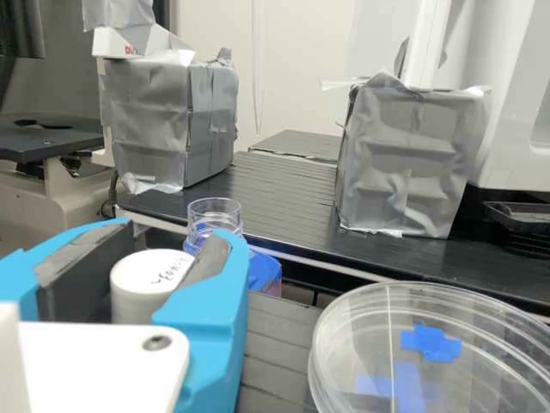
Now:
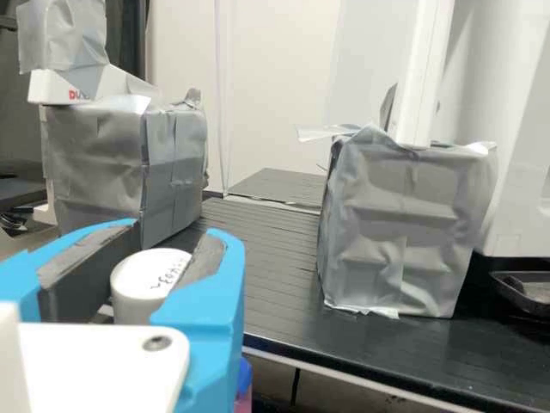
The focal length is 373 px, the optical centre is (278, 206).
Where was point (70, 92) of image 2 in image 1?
[126, 47]
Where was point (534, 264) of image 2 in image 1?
[524, 197]
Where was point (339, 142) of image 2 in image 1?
[356, 88]
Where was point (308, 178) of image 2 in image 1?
[325, 138]
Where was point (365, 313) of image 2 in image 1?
[374, 233]
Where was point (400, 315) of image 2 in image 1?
[404, 235]
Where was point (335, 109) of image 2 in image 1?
[354, 68]
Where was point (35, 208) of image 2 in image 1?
[93, 152]
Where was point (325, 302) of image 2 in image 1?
[341, 225]
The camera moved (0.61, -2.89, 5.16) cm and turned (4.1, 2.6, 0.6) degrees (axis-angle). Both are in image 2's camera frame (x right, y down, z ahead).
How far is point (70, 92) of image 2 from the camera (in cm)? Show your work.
Match in image 1: (126, 47)
Lens distortion: small
Corrected for the turn = (126, 47) rotated by (-4.1, -2.6, -0.6) degrees = (109, 77)
Shift in x = 109 − 70 = 39 px
Pixels from centre = 109 − 278 = -169 px
Depth = (focal length × move right − pixels from centre × move ahead) ÷ shift = (373 × 0.61 − (-169) × 5.16) ÷ 39 = (227.53 − (-872.04)) ÷ 39 = 1099.57 ÷ 39 = 28.2 cm
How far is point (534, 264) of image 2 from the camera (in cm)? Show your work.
Match in image 1: (524, 197)
Lens distortion: small
Corrected for the turn = (524, 197) rotated by (-4.1, -2.6, -0.6) degrees = (501, 221)
Shift in y = 221 − 264 = -43 px
Pixels from centre = 221 − 206 = 15 px
Depth = (focal length × move down − pixels from centre × move ahead) ÷ shift = (373 × (-2.89) − 15 × 5.16) ÷ (-43) = (-1077.97 − 77.4) ÷ (-43) = -1155.37 ÷ (-43) = 26.9 cm
